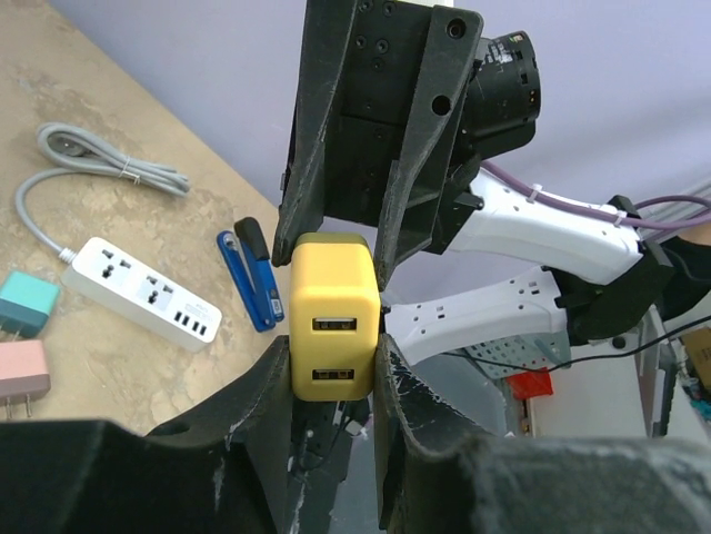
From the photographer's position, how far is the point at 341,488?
549 millimetres

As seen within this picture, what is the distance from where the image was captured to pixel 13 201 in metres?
0.42

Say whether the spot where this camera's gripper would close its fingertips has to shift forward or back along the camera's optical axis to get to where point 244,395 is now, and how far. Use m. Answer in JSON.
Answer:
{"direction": "back", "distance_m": 0.057}

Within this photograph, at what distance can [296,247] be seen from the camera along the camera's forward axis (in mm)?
138

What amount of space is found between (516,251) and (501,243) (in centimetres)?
2.1

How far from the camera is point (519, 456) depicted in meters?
0.03

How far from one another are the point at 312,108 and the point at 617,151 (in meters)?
0.64

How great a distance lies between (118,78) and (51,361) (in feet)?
1.41

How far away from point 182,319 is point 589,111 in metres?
0.61

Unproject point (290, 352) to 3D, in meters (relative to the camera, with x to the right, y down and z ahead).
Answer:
(-0.020, 0.023, 0.125)

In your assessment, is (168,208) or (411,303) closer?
(168,208)

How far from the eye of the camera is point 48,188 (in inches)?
17.96

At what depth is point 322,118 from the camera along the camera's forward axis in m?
0.17

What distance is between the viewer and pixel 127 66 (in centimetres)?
65.6

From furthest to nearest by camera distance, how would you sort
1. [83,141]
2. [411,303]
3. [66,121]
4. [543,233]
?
[411,303]
[66,121]
[83,141]
[543,233]

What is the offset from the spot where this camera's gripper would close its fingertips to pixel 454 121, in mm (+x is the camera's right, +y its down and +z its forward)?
(49, -90, 39)

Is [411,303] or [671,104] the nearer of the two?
[671,104]

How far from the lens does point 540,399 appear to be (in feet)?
9.11

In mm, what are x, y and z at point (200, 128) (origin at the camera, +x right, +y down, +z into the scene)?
(-263, -233, 704)

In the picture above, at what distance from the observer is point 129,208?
0.52 m

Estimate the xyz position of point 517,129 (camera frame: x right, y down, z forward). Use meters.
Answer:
(0.102, -0.092, 0.282)

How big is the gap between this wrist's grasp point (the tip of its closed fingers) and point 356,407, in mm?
481

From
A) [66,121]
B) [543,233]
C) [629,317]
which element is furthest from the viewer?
[66,121]

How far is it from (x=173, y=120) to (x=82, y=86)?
0.412ft

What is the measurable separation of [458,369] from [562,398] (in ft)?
7.01

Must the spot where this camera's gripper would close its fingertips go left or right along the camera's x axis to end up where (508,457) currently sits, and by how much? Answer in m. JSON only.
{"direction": "right", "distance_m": 0.019}

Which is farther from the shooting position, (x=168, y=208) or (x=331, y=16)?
(x=168, y=208)
